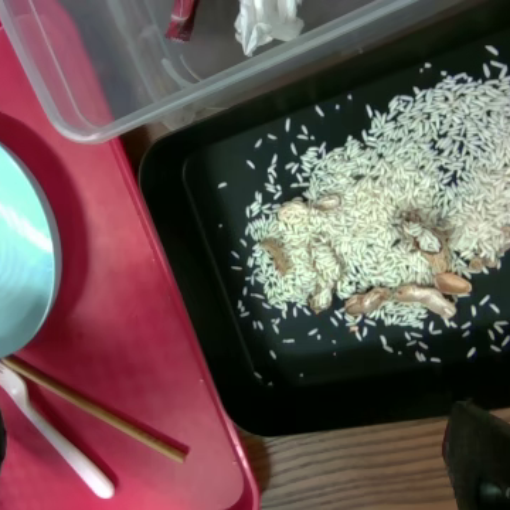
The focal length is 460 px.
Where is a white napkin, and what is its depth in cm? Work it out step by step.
Position in the image: (267, 21)
Edges: (235, 28), (301, 28)
Span in the image = 301 - 235 = 66 px
Actual span: about 3.4 cm
Depth = focal length * actual span / span in the image = 460 * 3.4 / 66 = 23.7 cm
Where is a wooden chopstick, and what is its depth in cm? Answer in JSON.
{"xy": [12, 363], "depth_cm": 37.1}
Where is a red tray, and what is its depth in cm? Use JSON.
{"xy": [116, 347], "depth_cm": 34.1}
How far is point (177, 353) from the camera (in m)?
0.325
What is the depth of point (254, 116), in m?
0.260
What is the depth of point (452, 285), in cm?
25.4
